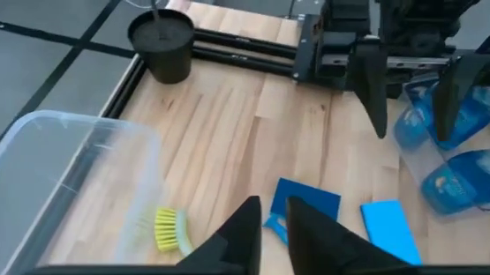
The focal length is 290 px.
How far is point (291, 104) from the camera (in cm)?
57.1
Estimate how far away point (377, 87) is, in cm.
26.0
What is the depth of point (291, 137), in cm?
53.4
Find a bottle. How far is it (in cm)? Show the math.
Position in the image: (463, 185)
Edges: (470, 152), (485, 203)
Size in pixels = sqrt((485 - 470)^2 + (203 - 152)^2) = 53 px
Actual size: about 7.5 cm
Depth = focal length * actual size / size in pixels = 290 * 7.5 / 53 = 41.0 cm
